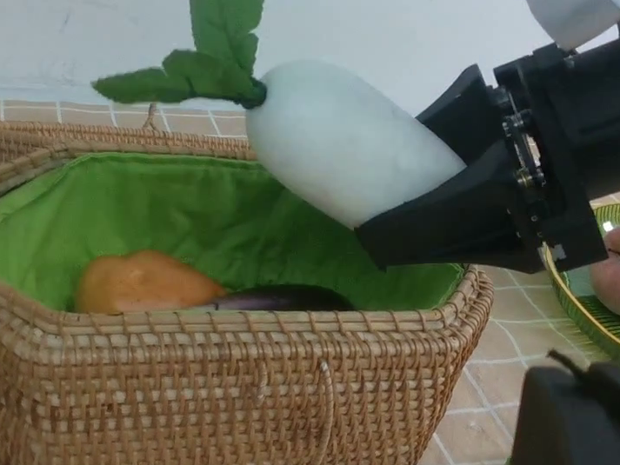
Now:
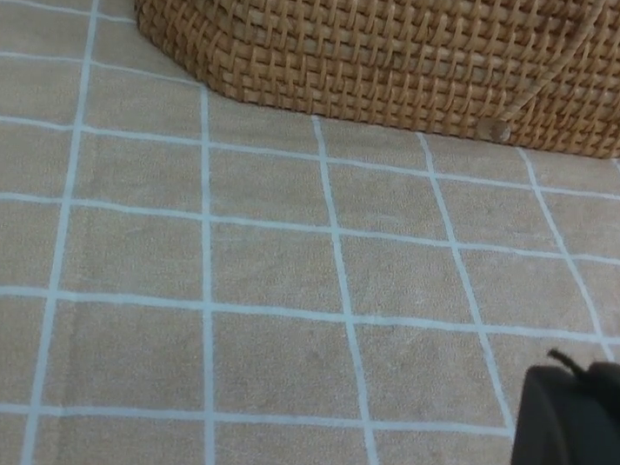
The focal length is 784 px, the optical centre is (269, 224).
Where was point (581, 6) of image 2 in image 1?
[320, 419]
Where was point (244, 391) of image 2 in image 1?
out of view
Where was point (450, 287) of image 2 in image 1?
out of view
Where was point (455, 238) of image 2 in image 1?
out of view
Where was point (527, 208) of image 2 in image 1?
out of view
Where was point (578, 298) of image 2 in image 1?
out of view
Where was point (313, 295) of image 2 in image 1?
out of view
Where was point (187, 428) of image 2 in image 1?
out of view
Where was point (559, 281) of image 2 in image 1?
out of view
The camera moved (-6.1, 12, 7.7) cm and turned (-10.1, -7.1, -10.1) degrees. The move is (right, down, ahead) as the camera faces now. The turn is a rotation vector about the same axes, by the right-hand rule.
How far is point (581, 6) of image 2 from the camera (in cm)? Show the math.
Match in image 1: (320, 419)
Lens distortion: small
Corrected for the turn = (320, 419) rotated by (10.1, 7.1, 10.1) degrees = (393, 293)
Shift in y = 293 - 6 = 287 px
Pixels from centre = 293 - 224 = 69 px
Depth = (focal length * move down - pixels from centre * move ahead) / shift = (784 * 12 - 69 * 7.7) / 287 = (9408 - 531.3) / 287 = 8876.7 / 287 = 30.9 cm
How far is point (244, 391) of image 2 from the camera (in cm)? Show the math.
Match in image 1: out of view, so can't triangulate
Estimated depth ≈ 24.2 cm
